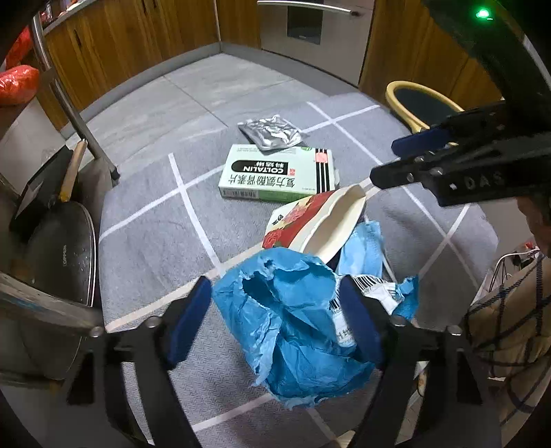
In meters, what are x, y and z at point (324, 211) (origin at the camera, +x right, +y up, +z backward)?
(0.041, 0.012, -0.165)

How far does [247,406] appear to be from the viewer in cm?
13.9

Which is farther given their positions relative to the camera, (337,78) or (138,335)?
(337,78)

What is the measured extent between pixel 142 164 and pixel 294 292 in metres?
0.69

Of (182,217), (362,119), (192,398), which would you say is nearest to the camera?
(192,398)

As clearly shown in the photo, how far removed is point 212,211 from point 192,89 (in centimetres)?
93.5

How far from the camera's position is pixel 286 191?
8.67 inches

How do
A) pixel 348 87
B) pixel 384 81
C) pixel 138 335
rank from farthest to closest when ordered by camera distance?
pixel 348 87, pixel 384 81, pixel 138 335

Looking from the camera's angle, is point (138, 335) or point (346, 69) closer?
point (138, 335)

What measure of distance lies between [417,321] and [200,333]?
0.712 feet

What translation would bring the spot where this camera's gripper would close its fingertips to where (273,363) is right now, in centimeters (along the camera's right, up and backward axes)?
(0.1, -6.8, -0.6)

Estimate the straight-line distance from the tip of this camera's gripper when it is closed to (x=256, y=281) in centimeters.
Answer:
1.7

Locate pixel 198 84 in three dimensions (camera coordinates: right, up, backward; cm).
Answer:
(-37.3, 70.8, -84.1)

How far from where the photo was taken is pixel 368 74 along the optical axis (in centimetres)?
52.4

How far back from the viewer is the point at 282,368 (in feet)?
0.45

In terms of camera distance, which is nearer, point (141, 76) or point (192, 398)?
point (192, 398)

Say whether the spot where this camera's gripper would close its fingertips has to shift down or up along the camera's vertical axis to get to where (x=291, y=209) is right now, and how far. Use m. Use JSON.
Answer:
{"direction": "up", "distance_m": 0.051}

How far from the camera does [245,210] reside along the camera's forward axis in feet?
0.76

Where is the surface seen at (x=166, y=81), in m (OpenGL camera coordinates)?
(-0.623, 0.851, -0.915)

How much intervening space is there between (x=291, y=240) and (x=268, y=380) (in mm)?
112

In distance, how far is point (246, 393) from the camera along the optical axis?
0.14m

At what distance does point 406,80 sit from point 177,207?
2.279 ft

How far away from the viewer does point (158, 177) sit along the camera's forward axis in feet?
0.83

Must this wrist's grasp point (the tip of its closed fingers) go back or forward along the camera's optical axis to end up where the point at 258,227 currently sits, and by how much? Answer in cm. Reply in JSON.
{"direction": "forward", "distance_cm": 9.0}

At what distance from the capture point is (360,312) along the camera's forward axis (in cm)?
8.4

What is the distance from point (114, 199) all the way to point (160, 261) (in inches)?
5.46

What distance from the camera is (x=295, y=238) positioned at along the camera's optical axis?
0.530ft
